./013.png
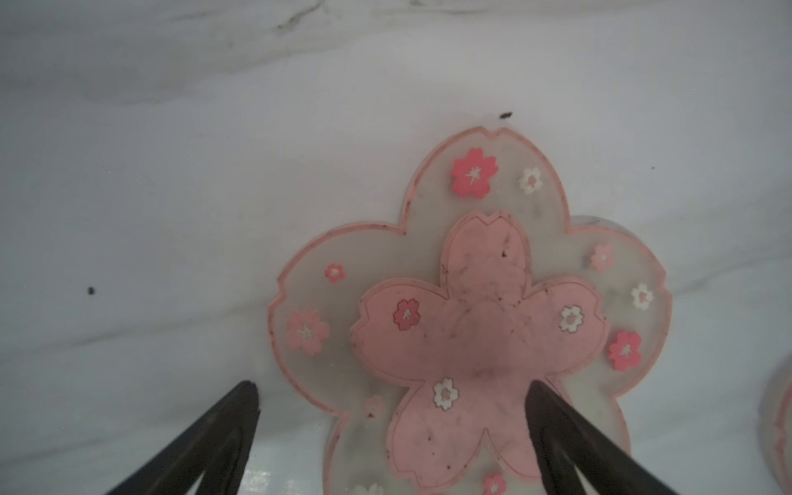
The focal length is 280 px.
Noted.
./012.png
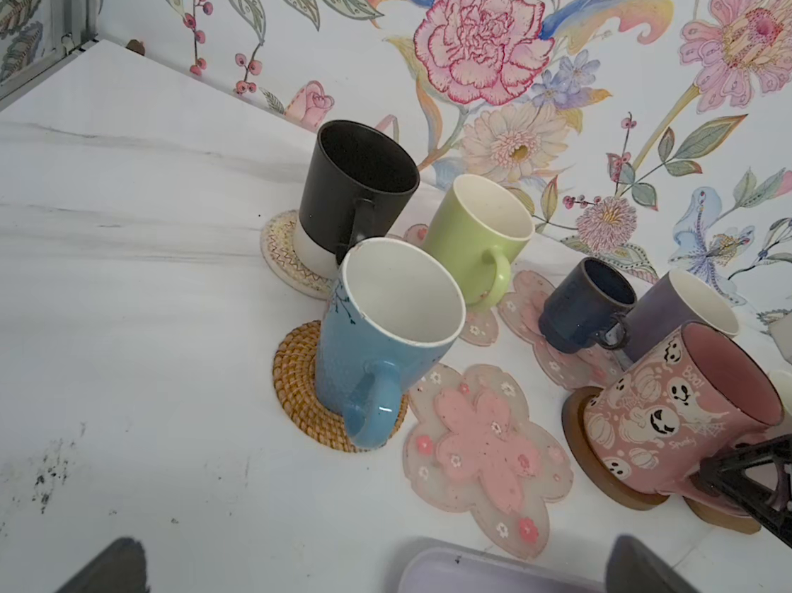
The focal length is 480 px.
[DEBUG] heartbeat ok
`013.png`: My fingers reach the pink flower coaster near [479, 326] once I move 3.4 centimeters to the right, 1.3 centimeters up and 1.9 centimeters forward.
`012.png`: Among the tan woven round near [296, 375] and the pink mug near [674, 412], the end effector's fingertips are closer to the tan woven round.
